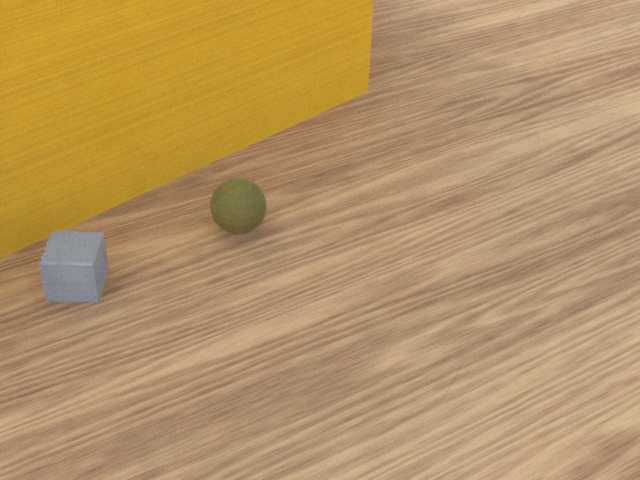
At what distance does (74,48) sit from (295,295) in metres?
0.213

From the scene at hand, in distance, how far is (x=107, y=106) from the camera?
63.9 cm

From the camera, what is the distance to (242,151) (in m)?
0.749

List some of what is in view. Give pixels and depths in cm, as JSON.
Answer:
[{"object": "ball", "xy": [238, 206], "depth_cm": 63.6}]

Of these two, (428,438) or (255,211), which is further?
(255,211)

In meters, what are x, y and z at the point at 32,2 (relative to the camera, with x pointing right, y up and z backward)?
(-0.174, 0.143, -0.564)

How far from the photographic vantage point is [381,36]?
3.025 ft

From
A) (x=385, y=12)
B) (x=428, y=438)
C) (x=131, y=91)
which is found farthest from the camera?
(x=385, y=12)

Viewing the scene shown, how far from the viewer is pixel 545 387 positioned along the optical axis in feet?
1.806

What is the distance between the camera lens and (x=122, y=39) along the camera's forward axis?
2.040 feet

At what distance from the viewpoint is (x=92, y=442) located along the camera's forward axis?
0.511m

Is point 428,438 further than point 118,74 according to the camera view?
No

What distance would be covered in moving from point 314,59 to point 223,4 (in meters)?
0.116

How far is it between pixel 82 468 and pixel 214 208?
0.212 meters

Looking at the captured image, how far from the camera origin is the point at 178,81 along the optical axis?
2.207 ft

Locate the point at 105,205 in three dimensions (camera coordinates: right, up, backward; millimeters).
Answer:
(-156, 25, -679)

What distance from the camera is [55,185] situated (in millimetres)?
639

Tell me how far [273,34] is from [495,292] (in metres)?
0.265
